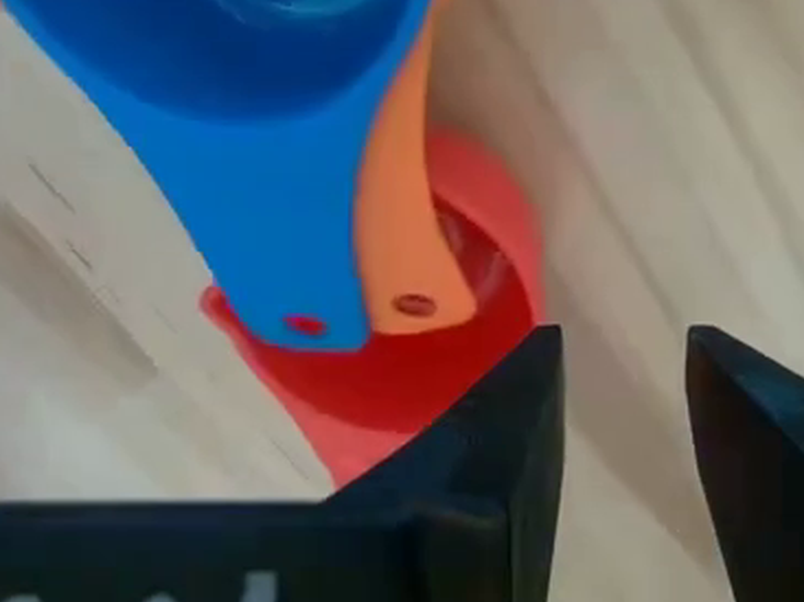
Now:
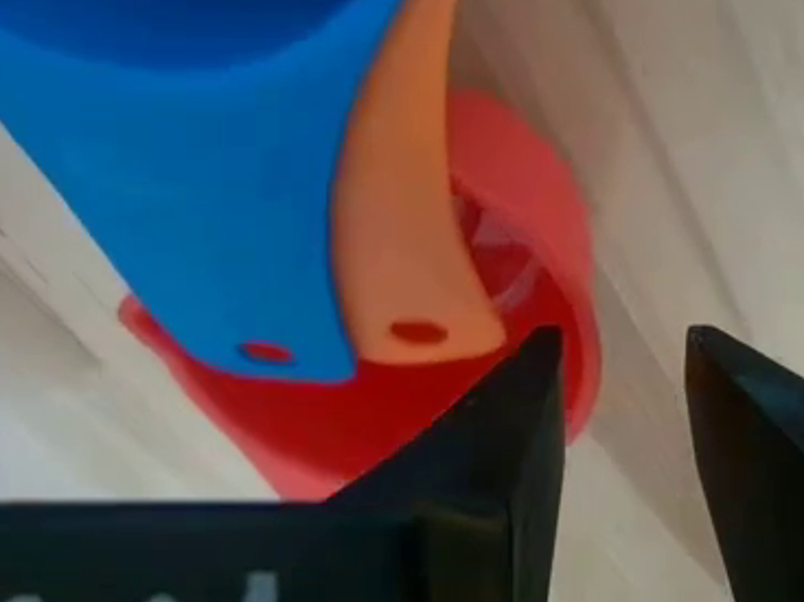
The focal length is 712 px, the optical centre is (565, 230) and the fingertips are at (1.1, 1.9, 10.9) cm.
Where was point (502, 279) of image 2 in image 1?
[476, 270]
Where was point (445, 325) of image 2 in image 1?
[434, 300]
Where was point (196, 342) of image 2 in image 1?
[254, 318]
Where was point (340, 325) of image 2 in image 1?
[360, 302]
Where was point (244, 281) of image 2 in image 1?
[297, 266]
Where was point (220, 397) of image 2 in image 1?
[272, 367]
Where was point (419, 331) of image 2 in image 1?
[415, 306]
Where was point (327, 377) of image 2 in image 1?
[350, 346]
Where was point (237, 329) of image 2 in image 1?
[284, 305]
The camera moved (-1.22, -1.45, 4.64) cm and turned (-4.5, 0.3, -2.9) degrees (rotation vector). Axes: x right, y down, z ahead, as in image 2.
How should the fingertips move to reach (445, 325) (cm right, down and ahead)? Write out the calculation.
Match in image 1: (434, 300)
Lens distortion: small
Corrected for the turn = (434, 300) rotated by (4.5, -0.3, 2.9) degrees = (429, 237)
Disparity in y = 237 - 325 = -88 px
Pixels from centre = 237 - 230 = 7 px
Depth = (focal length · move down - pixels from centre · move ahead) / disparity = (712 · (-1.45) - 7 · 4.64) / (-88) = (-1032.4 - 32.48) / (-88) = -1064.88 / (-88) = 12.1 cm
Right of the camera = (x - centre x) · depth / focal length = (445 - 565) · 12.1 / 712 = -2.0 cm
Down from the camera = (y - centre y) · depth / focal length = (325 - 230) · 12.1 / 712 = 1.6 cm
Offset = (right, down, depth) - fingertips = (-2.0, 1.6, 12.1) - (1.1, 1.9, 10.9) = (-3.1, -0.3, 1.2) cm
Between the fingers? maybe
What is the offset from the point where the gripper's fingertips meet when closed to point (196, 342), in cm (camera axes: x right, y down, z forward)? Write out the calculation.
Match in image 1: (254, 318)
Lens distortion: small
Corrected for the turn = (254, 318) rotated by (4.5, -0.3, 2.9) degrees = (249, 246)
Disparity in y = 246 - 342 = -96 px
Pixels from centre = 246 - 230 = 16 px
Depth = (focal length · move down - pixels from centre · move ahead) / disparity = (712 · (-1.45) - 16 · 4.64) / (-96) = (-1032.4 - 74.24) / (-96) = -1106.64 / (-96) = 11.5 cm
Right of the camera = (x - centre x) · depth / focal length = (196 - 565) · 11.5 / 712 = -6.0 cm
Down from the camera = (y - centre y) · depth / focal length = (342 - 230) · 11.5 / 712 = 1.8 cm
Offset = (right, down, depth) - fingertips = (-6.0, 1.8, 11.5) - (1.1, 1.9, 10.9) = (-7.1, -0.1, 0.6) cm
Between the fingers? no
